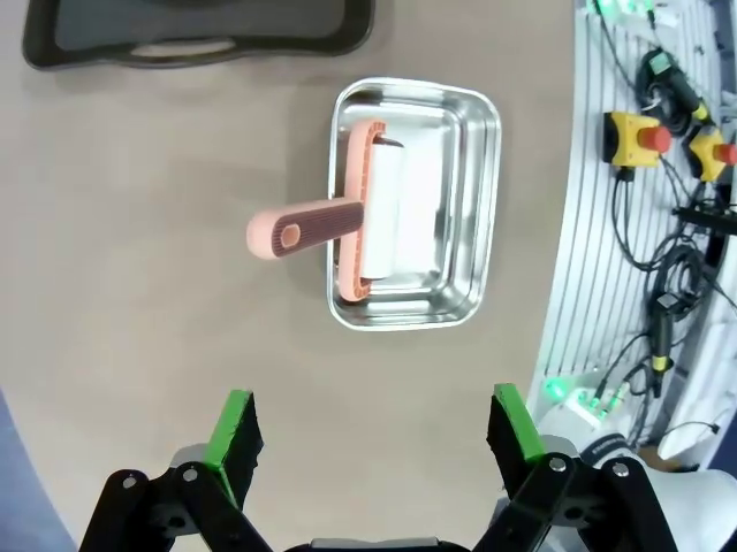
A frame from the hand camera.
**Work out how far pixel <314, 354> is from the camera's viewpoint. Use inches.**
Pixel <314, 354> sits about 14.8 in away.

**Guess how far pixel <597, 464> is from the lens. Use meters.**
Depth: 0.527 m.

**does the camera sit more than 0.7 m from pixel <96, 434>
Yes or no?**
No.

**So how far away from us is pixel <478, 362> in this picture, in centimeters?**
It's about 41.9 cm away.

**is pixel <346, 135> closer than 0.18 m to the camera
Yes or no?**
No.

